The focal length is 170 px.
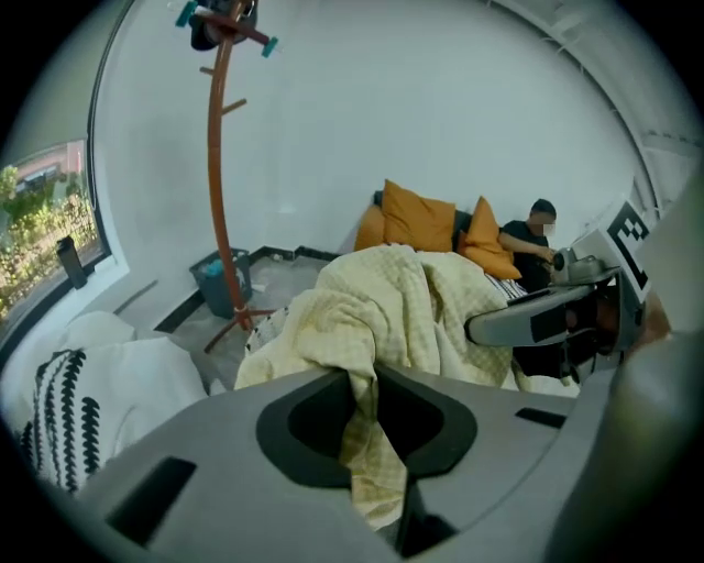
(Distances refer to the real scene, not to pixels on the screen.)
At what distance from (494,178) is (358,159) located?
1000 mm

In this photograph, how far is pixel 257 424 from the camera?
0.041m

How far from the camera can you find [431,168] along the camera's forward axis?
937 mm

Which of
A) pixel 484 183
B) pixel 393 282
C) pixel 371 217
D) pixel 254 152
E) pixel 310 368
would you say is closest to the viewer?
pixel 310 368

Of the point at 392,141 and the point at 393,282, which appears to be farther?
the point at 392,141

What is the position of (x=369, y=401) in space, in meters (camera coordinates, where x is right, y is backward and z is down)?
(0.007, -0.091, 0.075)

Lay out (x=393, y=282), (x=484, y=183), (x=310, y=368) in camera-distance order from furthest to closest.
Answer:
1. (x=484, y=183)
2. (x=393, y=282)
3. (x=310, y=368)

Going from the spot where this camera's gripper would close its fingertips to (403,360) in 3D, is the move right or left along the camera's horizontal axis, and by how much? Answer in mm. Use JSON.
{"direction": "right", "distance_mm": 22}

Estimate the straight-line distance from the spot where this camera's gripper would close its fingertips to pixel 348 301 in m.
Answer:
0.042

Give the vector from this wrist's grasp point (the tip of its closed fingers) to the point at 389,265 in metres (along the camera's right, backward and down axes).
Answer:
(0.017, -0.015, -0.066)

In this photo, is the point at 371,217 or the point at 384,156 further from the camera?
the point at 384,156

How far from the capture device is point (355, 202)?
3.634 ft

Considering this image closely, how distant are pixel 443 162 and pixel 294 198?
107.4cm

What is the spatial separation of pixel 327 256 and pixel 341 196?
49.5 centimetres

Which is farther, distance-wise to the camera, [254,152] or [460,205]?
[460,205]

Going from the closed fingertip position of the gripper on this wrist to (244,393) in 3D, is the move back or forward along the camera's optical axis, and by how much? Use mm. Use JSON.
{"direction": "back", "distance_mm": 50}

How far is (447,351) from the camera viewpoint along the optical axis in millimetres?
112

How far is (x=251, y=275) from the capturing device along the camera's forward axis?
40.89 inches

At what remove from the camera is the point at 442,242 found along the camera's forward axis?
917mm

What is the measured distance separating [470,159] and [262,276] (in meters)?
1.657

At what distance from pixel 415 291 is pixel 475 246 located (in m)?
0.994

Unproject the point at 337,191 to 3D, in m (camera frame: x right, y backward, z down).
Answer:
(-0.143, -1.070, -0.626)

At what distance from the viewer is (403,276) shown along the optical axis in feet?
0.395

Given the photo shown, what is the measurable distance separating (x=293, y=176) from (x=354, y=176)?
43.5cm

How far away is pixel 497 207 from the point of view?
3.266ft

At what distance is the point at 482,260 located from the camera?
81.1 centimetres

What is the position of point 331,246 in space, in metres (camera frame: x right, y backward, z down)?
(-0.208, -1.303, -0.280)
